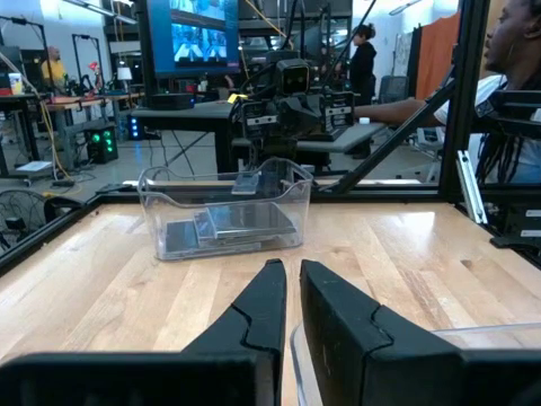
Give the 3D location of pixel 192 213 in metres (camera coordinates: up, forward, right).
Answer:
(-0.015, 0.512, -0.111)

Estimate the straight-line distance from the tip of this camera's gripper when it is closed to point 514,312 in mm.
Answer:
406

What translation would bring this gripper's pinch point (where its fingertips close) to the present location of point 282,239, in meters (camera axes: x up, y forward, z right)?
(-0.035, 0.439, 0.012)

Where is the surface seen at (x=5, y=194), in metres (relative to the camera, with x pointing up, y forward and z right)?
(0.043, 1.772, -1.340)

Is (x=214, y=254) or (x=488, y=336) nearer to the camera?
(x=488, y=336)

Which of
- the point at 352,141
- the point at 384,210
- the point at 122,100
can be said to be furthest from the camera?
the point at 122,100

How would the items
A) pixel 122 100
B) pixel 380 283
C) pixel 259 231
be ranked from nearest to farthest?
1. pixel 380 283
2. pixel 259 231
3. pixel 122 100

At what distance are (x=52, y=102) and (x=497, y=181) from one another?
3.957 metres

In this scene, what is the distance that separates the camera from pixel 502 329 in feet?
1.238

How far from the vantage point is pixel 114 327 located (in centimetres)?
38.8

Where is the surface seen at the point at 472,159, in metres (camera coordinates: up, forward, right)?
(0.100, 0.855, 0.465)

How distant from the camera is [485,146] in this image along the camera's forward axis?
0.864 meters

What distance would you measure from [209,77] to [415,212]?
3.482 ft

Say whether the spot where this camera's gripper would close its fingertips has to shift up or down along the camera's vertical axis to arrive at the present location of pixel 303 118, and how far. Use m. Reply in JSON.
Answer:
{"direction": "up", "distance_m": 0.140}

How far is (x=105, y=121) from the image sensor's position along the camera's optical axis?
14.476 feet

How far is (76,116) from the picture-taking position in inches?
169.24

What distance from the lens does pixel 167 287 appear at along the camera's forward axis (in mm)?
462

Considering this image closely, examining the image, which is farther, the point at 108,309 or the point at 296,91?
the point at 296,91

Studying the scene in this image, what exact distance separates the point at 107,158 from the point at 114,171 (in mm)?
569

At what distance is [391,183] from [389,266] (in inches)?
14.81

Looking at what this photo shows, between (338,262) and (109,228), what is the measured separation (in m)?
0.409

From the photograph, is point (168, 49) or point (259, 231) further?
point (168, 49)

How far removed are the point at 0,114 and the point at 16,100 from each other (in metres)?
0.484

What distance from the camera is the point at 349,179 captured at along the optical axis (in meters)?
0.762

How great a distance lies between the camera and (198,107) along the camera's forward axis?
1.268 metres

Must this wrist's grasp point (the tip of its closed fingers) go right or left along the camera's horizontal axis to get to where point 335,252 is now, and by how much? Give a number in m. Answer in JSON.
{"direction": "right", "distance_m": 0.090}

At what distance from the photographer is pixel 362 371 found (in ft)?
0.200
